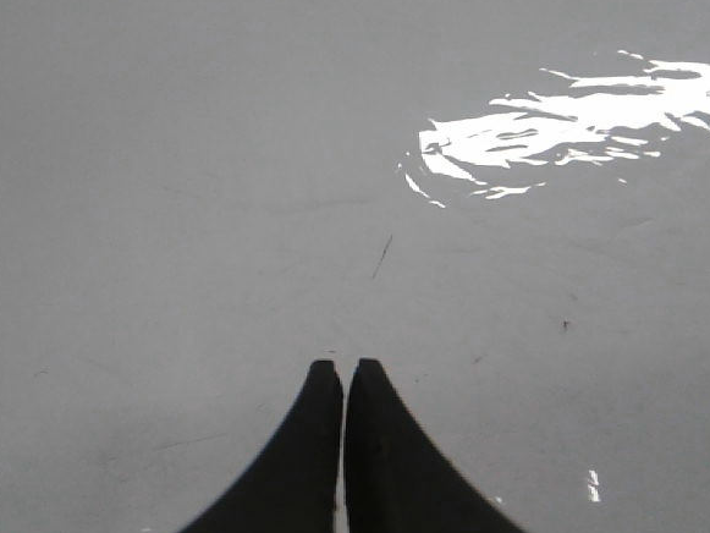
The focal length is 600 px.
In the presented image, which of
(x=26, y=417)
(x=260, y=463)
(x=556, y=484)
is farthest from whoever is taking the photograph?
(x=26, y=417)

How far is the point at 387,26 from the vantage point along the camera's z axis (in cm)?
24.9

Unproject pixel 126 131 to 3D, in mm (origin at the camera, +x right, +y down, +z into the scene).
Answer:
(-96, -57, 249)

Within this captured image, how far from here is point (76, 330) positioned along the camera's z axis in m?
0.227

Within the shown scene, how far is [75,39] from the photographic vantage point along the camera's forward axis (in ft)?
0.872

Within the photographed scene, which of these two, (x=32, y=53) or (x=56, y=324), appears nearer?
(x=56, y=324)

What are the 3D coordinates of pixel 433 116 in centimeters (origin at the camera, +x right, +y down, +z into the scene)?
(3.1, -5.9, 23.4)

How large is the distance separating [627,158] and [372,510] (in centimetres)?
18.9

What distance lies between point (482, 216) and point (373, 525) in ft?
0.534

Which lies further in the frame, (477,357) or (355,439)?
(477,357)

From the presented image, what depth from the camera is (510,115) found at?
0.755 ft

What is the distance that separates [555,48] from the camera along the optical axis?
0.773 feet

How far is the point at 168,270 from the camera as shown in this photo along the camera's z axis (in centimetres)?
22.9

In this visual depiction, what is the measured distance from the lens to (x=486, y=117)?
231 mm

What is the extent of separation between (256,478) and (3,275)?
8.13 inches

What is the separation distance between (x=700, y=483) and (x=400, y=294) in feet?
0.350

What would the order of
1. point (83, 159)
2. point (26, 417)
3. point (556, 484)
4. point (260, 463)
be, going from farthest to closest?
1. point (83, 159)
2. point (26, 417)
3. point (556, 484)
4. point (260, 463)

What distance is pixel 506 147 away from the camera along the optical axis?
227 mm

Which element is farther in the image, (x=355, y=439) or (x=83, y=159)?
(x=83, y=159)

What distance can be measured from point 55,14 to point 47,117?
0.179ft

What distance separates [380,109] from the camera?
0.781 feet

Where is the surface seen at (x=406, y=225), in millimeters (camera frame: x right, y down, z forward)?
(19, -15, 222)

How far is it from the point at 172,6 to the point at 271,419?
0.185 metres
